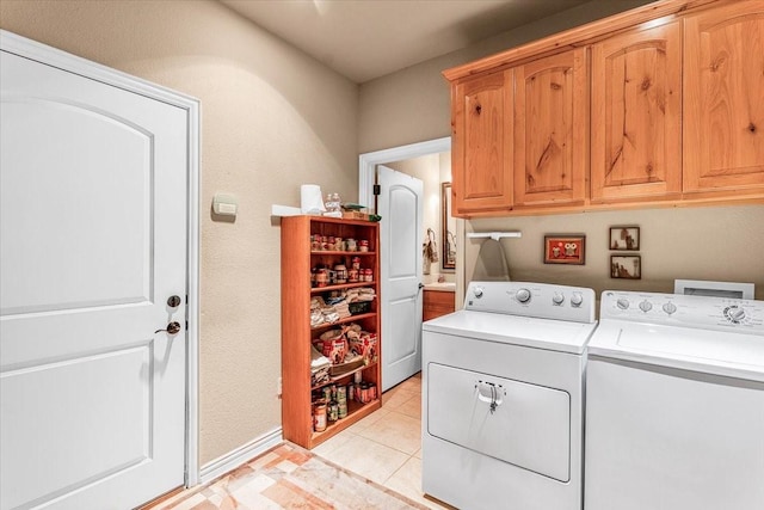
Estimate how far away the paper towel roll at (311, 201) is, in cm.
245.7
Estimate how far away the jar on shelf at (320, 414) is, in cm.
239.5
